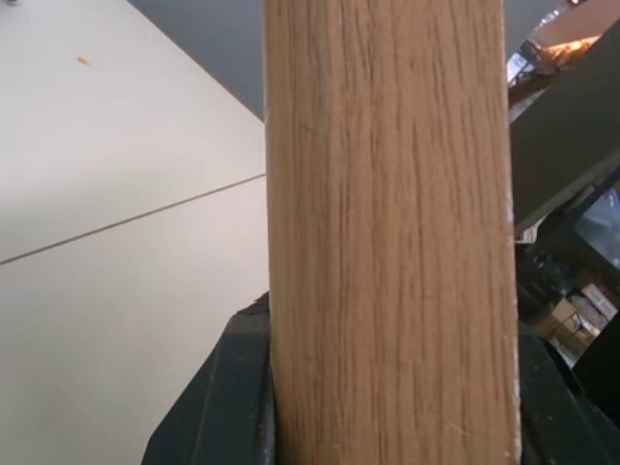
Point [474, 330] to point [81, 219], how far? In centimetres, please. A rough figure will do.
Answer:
27
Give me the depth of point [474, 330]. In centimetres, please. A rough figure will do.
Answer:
6
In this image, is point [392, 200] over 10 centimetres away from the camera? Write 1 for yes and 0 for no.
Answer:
0
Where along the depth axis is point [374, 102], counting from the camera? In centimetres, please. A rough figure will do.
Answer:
7
